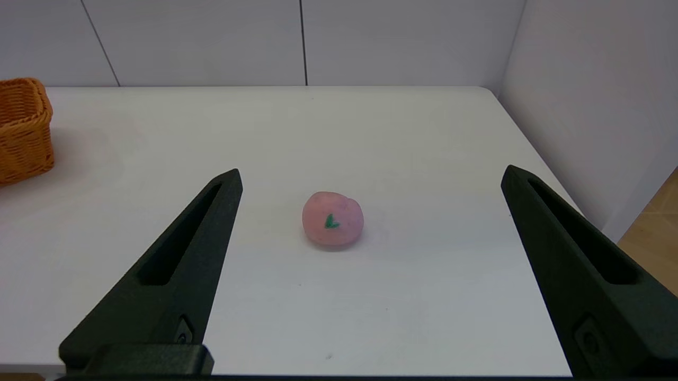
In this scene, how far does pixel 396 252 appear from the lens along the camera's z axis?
13.38 inches

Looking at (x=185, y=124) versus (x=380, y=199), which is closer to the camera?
(x=380, y=199)

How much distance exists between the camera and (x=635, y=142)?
34.3 centimetres

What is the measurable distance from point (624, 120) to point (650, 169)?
0.059 meters

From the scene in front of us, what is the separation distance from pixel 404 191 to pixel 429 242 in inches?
3.22

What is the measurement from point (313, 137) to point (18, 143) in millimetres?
360

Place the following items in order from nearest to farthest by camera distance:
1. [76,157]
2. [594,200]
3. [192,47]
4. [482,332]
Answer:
[482,332] → [594,200] → [76,157] → [192,47]

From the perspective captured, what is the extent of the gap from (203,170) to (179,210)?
0.080 m

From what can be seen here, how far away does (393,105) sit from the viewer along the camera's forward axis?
1.911ft

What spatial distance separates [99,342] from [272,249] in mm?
289

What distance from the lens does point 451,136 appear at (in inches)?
19.70

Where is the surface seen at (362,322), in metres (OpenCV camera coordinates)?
(0.019, 0.110, 0.284)

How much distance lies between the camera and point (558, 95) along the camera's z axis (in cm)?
46.6

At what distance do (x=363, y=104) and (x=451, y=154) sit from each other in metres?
0.192

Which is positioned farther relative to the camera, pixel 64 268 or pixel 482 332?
pixel 64 268

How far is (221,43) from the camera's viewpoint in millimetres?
604

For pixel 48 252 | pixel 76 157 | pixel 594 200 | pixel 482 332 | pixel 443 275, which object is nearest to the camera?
pixel 482 332

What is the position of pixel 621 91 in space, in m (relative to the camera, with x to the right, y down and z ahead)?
(0.297, -0.105, 0.358)

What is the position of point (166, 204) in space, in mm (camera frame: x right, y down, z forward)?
(-206, 16, 405)

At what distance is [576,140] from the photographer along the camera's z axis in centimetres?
43.0

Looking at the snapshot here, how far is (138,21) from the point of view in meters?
0.584

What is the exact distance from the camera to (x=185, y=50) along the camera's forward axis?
617 millimetres
